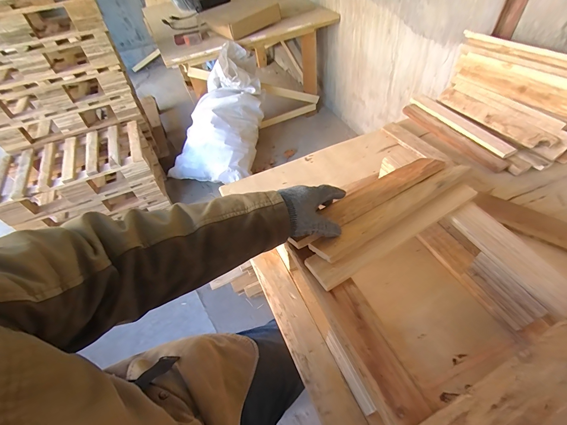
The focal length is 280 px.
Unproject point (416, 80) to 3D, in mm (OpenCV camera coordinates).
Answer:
(592, -588, 1257)

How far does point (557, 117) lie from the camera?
0.711 m

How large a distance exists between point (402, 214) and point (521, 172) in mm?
467

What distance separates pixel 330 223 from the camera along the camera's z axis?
441 mm

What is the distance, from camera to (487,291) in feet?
1.621

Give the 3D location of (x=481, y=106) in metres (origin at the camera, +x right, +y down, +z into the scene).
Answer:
(0.585, -0.314, 0.833)

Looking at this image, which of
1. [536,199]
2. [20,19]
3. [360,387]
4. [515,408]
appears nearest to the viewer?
[515,408]

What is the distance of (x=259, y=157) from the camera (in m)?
1.798

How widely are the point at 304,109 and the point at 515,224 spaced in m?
1.679

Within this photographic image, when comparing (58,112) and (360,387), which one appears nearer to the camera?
(360,387)

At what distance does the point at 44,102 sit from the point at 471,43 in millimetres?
1742

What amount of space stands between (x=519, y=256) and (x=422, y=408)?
289 millimetres

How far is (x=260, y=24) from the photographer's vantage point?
5.112ft

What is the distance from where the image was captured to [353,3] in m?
1.504

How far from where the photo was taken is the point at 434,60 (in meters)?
1.136

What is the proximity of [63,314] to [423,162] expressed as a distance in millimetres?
604

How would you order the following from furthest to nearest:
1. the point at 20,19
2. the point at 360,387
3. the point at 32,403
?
the point at 20,19, the point at 360,387, the point at 32,403

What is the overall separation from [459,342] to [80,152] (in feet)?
5.480

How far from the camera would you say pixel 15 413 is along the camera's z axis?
0.576ft

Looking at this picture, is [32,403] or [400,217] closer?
[32,403]

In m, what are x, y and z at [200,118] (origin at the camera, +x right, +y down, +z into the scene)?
(-0.447, -0.505, 1.514)

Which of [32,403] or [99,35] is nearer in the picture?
[32,403]

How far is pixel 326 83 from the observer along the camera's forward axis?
202.4 cm
